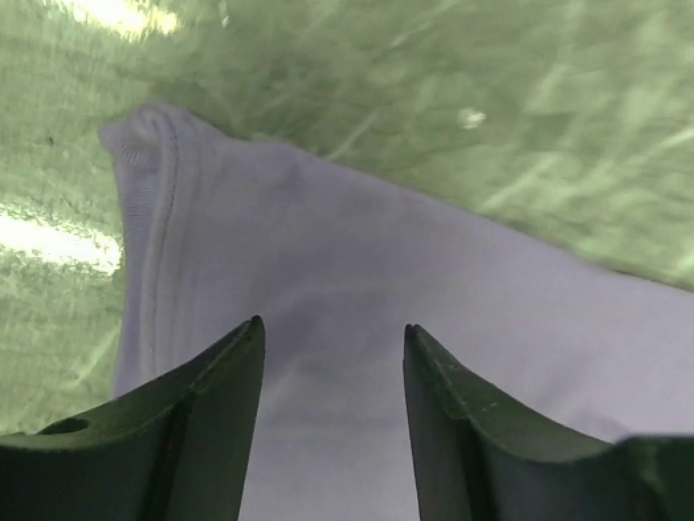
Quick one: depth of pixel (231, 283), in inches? Roughly 6.7 inches
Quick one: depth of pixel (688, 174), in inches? Roughly 8.1 inches
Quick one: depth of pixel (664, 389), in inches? Roughly 9.6 inches
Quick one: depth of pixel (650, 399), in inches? Roughly 9.5 inches
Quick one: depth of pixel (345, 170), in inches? Roughly 6.7 inches
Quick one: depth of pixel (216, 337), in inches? Roughly 6.9 inches
